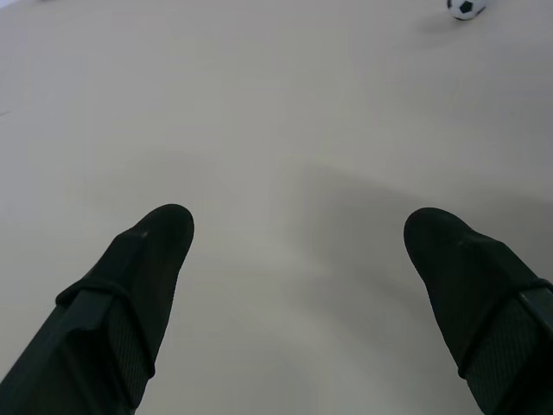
What's the z-distance of point <481, 358> from the camera?
Options: 22 millimetres | 69 millimetres | 47 millimetres | 32 millimetres
69 millimetres
How much further away from here is point <453, 16> than point <59, 299>?
Options: 302 millimetres | 1200 millimetres | 602 millimetres | 151 millimetres
151 millimetres
Looking at this photo, what's the depth of point <434, 41>?
Options: 95 millimetres | 966 millimetres | 206 millimetres | 446 millimetres
206 millimetres
How far from point <481, 358> is point <453, 16>?
Options: 56 millimetres | 28 millimetres | 222 millimetres | 112 millimetres
222 millimetres
So how far away from us is point <78, 299> in this picture?
Options: 41 millimetres | 61 millimetres
61 millimetres
Estimate the distance from the camera to point <486, 380>.
Options: 291 millimetres | 67 millimetres | 140 millimetres
67 millimetres
Looking at this photo, what's the depth of point <463, 252>?
Options: 39 millimetres | 143 millimetres | 75 millimetres
75 millimetres
